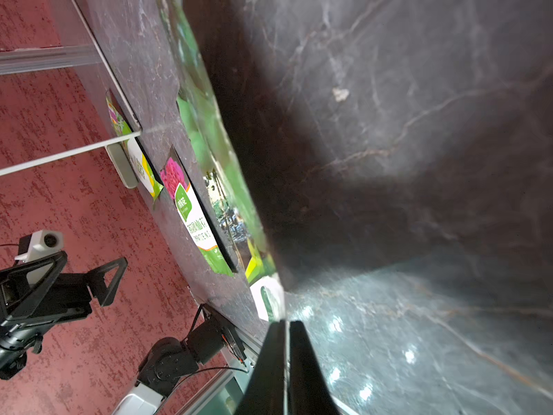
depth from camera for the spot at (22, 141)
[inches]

It's about 24.4 in away.

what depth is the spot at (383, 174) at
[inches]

3.0 in from the camera.

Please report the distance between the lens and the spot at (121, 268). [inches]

Maybe 16.0 in.

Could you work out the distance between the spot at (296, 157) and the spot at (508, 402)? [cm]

That's roughly 11.2 cm.

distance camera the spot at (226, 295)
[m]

Maybe 0.352 m.

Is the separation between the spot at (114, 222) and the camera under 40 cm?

no

